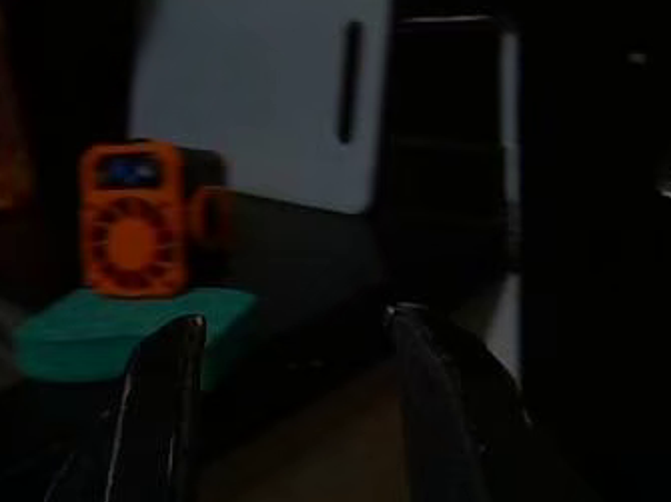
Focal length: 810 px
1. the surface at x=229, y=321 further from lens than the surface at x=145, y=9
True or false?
False
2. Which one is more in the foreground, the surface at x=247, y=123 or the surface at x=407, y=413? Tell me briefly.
The surface at x=407, y=413, it seems.
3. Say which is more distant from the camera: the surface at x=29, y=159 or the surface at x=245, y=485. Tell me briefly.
Looks like the surface at x=29, y=159.
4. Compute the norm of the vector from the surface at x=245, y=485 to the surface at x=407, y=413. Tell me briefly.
Best guess: 0.362 metres.
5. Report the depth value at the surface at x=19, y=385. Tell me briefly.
0.390 metres.
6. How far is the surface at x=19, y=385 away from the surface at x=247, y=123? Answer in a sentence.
I get 0.329 metres.
